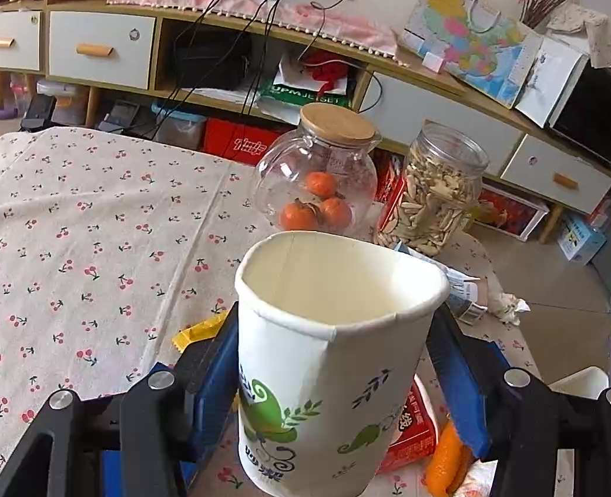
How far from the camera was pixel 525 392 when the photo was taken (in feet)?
0.220

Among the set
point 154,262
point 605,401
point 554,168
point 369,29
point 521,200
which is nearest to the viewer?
point 605,401

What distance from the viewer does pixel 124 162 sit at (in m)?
0.418

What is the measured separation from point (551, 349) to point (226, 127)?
1.112 meters

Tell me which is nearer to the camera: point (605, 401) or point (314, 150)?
point (605, 401)

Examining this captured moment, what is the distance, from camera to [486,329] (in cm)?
38.2

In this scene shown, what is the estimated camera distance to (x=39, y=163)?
1.227 feet

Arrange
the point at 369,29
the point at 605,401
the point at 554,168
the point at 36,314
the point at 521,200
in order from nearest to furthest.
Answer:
1. the point at 605,401
2. the point at 36,314
3. the point at 369,29
4. the point at 554,168
5. the point at 521,200

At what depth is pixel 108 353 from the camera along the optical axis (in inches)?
10.10

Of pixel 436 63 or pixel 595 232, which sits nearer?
pixel 436 63

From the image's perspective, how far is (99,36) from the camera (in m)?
0.726

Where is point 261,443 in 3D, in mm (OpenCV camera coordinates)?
(-13, 55, 91)

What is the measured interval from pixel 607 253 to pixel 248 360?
62.14 inches

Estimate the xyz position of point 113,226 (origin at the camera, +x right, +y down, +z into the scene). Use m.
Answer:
(-0.204, -0.019, 0.346)

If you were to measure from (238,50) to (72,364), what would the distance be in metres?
0.855

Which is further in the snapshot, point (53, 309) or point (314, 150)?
point (314, 150)

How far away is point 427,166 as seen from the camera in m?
0.355

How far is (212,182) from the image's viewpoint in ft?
1.430

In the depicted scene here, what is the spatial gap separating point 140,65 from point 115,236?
68.7 centimetres

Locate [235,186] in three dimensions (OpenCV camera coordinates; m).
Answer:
(-0.089, -0.077, 0.446)

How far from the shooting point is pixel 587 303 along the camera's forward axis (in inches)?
39.53

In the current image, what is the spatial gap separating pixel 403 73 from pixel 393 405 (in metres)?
0.876
